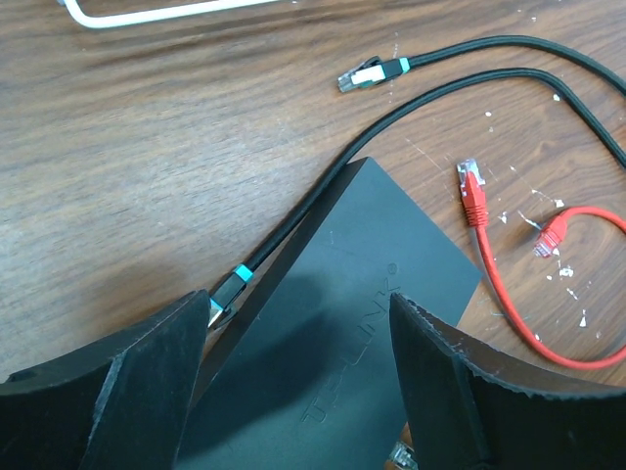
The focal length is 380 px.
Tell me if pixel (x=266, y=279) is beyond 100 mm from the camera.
yes
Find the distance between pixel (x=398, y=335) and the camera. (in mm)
133 mm
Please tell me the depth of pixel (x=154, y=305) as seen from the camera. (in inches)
6.5 in
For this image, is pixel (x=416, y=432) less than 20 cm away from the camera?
yes
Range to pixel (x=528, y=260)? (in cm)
27.5 cm
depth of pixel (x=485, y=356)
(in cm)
8.4 cm
